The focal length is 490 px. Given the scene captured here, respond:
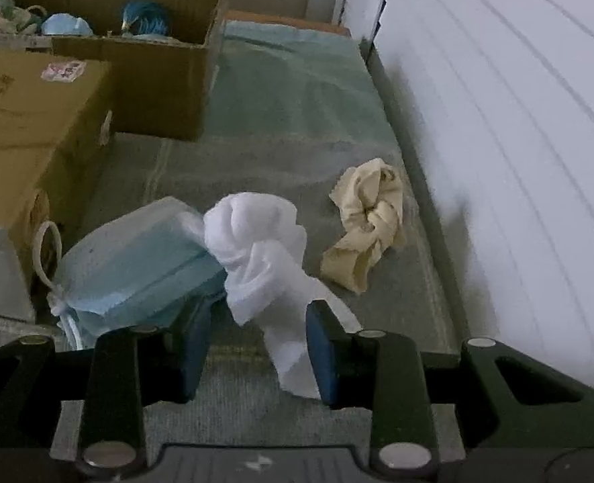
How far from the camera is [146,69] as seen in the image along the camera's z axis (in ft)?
0.838

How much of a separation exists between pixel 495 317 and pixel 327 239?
0.091 metres

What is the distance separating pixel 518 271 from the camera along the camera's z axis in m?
0.207

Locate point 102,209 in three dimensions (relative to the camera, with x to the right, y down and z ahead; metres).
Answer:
(-0.098, -0.015, 0.241)

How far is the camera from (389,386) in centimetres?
8.2

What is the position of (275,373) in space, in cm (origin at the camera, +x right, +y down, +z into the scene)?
(-0.8, 5.3, 19.6)

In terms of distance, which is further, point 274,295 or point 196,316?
point 274,295

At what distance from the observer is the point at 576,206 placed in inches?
6.69

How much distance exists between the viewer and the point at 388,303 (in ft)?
0.767

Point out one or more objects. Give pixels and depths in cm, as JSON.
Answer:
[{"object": "blue mask", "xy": [142, 271], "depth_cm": 18.5}, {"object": "white cloth", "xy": [260, 254], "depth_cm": 16.5}, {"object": "open carton", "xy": [169, 70], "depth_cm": 25.7}]

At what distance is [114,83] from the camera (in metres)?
0.249

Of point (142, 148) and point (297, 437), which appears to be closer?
point (297, 437)

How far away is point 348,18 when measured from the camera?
827 millimetres

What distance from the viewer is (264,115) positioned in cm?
32.0

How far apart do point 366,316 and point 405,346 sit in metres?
0.128

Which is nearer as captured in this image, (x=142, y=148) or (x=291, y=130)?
(x=142, y=148)

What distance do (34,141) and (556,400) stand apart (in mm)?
197

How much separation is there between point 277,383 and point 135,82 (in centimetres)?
18.0
